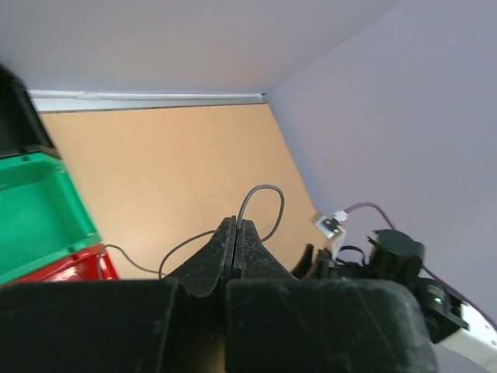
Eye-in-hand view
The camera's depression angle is 39 deg.
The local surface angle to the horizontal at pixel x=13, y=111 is 75 deg.
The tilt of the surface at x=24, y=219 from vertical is 90 deg.
